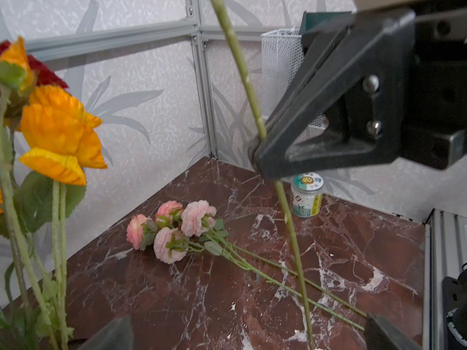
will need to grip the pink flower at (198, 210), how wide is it approx. 6.8cm
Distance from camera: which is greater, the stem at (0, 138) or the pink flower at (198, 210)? the pink flower
